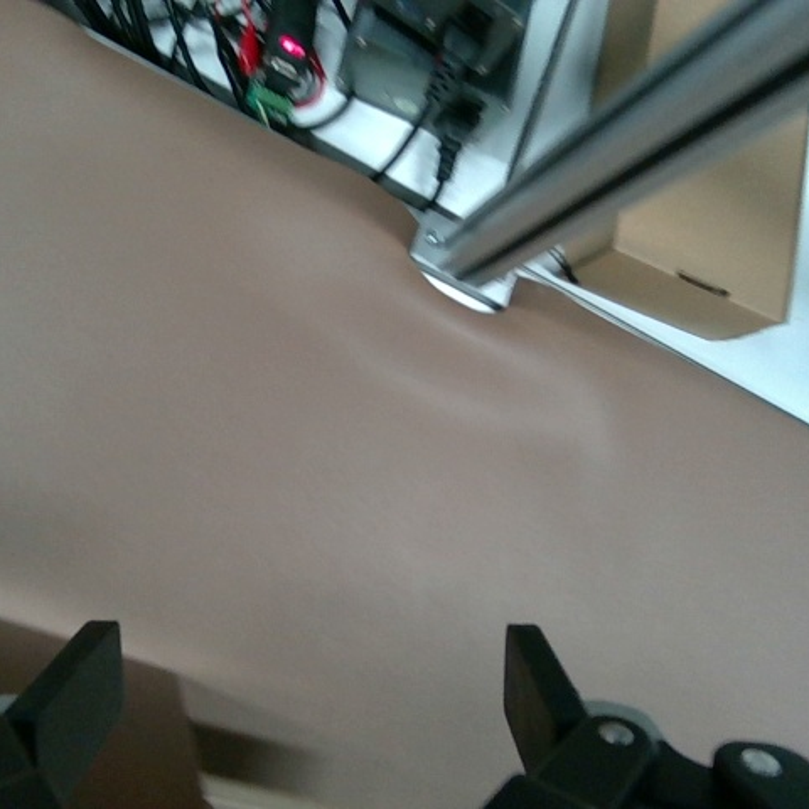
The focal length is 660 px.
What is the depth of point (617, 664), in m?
0.485
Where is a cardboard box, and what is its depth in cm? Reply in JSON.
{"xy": [703, 219], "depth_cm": 47.5}
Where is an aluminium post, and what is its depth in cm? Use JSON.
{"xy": [619, 152], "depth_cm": 25.8}
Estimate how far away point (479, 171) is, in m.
0.497
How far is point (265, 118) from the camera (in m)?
0.450
